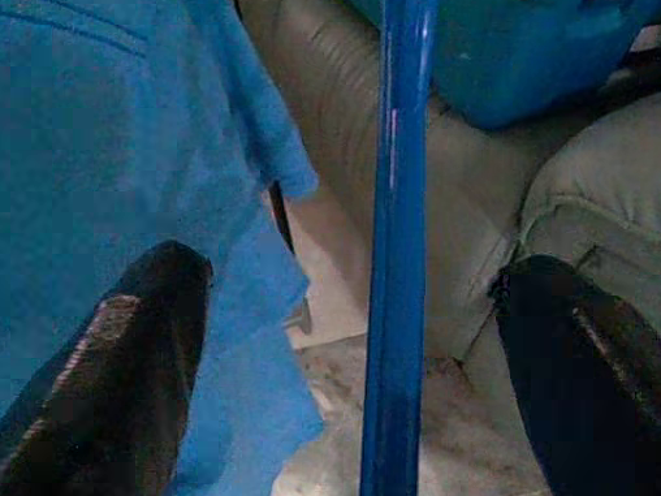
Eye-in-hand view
Prompt: I want the one farther from the camera, the surface at <613, 383> or the surface at <355, 367>.
(1) the surface at <355, 367> (2) the surface at <613, 383>
Response: 1

Prompt: how far away is the surface at <338, 354> from the camera in this shot
(1) 88 centimeters (2) 50 centimeters
Response: 1

Prompt: How far back from the lens is the surface at <604, 255>?
(1) 45 centimeters (2) 21 centimeters (3) 10 centimeters
Response: 1

